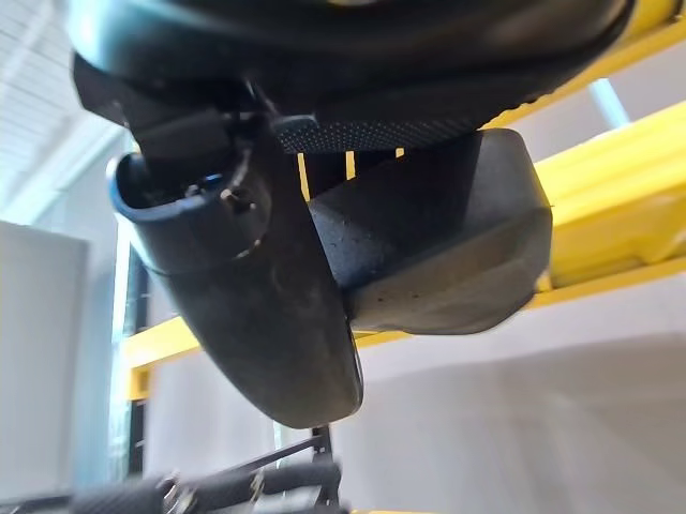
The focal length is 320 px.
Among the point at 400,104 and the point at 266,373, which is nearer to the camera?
the point at 400,104

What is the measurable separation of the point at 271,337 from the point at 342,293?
2.1cm

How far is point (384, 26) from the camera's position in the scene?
4.2 cm

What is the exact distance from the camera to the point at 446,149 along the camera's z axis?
76 millimetres

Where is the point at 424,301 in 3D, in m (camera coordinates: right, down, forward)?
(0.021, 0.009, 0.083)

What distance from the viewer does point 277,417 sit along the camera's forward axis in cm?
8.6

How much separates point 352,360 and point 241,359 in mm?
29

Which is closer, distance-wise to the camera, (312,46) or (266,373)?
(312,46)

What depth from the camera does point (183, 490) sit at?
0.698ft

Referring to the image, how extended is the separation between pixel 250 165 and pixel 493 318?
0.083 meters

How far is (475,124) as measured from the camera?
2.46 inches

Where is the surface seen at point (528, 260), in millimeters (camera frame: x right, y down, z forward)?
(43, -2, 76)

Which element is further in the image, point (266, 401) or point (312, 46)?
point (266, 401)

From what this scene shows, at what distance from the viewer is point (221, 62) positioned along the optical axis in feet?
0.158

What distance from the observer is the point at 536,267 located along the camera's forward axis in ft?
0.258

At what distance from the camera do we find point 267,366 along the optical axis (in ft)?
0.243

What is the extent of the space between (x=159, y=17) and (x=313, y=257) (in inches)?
1.71

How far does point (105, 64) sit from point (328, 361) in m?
0.069

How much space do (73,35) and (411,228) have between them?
0.069 m

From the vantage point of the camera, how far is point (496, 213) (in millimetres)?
71

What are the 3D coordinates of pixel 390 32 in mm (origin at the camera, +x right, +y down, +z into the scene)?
(6, -31, 42)
